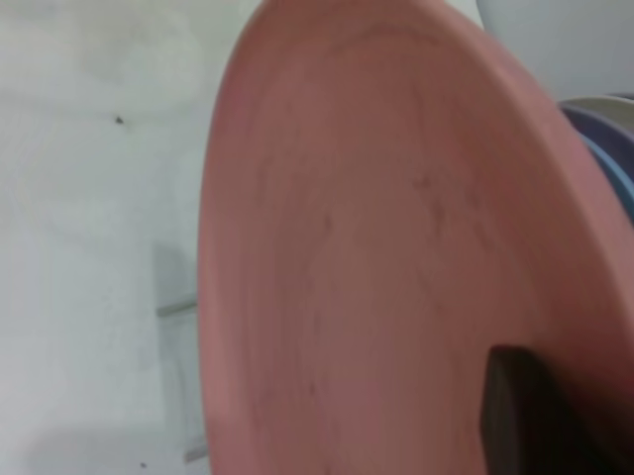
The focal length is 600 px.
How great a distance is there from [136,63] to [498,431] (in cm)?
37.6

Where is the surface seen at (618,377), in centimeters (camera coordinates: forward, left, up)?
(9.0, -4.6, -2.0)

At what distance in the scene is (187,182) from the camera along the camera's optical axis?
409 mm

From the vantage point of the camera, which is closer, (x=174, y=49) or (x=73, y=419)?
(x=73, y=419)

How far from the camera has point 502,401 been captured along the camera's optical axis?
0.110 metres

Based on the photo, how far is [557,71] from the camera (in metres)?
0.558

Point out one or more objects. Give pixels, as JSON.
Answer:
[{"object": "plate", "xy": [375, 257]}]

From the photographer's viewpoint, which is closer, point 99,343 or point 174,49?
point 99,343

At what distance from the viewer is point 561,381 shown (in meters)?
0.109

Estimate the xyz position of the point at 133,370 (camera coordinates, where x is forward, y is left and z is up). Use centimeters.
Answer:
(36.2, 10.7, -7.7)

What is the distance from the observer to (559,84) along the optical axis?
1.829 ft

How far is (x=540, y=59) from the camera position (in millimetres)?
569

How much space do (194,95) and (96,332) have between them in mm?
178

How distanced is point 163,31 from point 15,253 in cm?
18.9

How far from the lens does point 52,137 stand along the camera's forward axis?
380 mm

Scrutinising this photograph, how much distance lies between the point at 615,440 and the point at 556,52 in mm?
535

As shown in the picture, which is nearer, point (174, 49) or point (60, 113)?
point (60, 113)

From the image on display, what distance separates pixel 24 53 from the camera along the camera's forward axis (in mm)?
387
